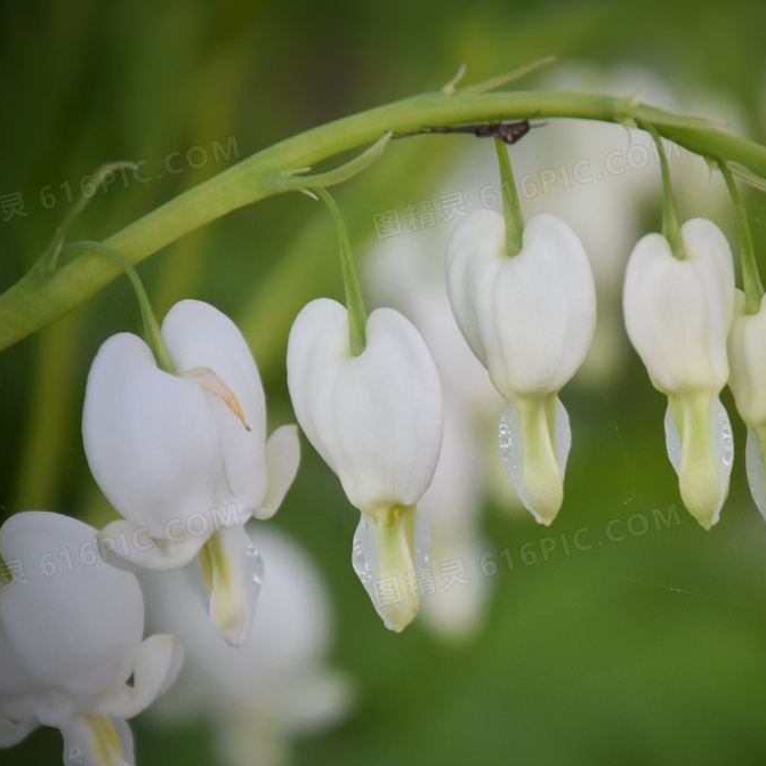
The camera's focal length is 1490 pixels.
Q1. Point (387, 579) closer than 9 centimeters to the lens?
A: No
B: Yes
A1. A

Q2. The white bleeding heart flower seen at (187, 456) closer than 20 centimeters to the lens?
A: No
B: Yes
A2. B

Q3. The white flower cluster seen at (387, 473) closer than 24 centimeters to the lens?
A: Yes
B: No
A3. A

Q4. Point (112, 137) closer than 5 centimeters to the lens?
A: Yes
B: No
A4. B

Q5. Point (381, 281) closer than 7 centimeters to the lens?
A: Yes
B: No
A5. B

Q6. Point (329, 168) closer than 9.3 centimeters to the lens?
A: Yes
B: No
A6. B

